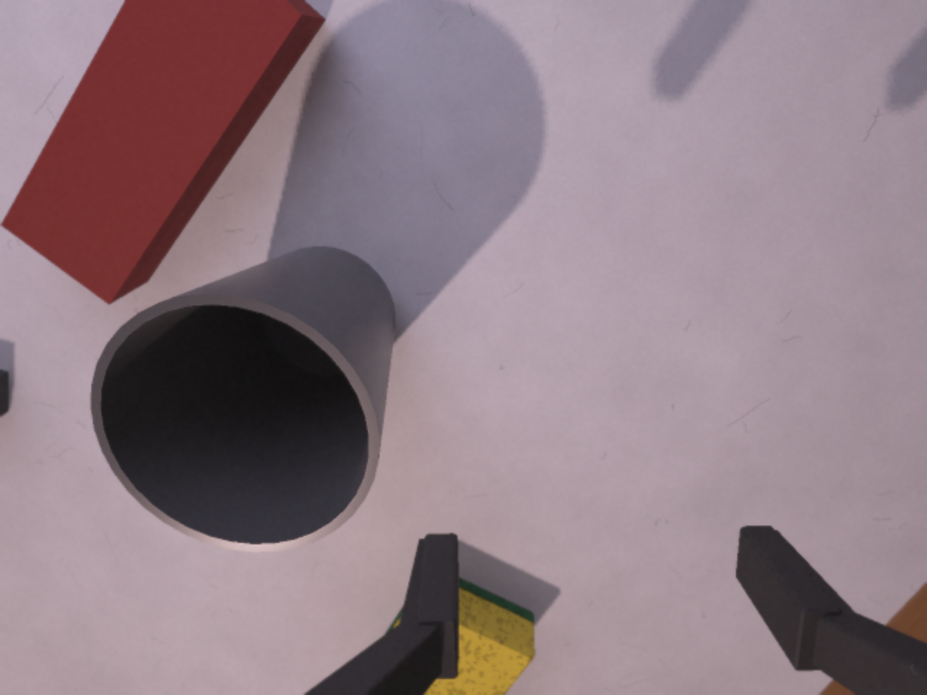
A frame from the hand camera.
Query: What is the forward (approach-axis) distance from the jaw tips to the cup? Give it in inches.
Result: 4.1
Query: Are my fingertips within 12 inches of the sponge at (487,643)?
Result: Yes.
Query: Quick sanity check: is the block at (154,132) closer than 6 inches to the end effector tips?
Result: No.
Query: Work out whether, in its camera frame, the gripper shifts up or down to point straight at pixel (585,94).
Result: up
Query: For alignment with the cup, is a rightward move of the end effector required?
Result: No.
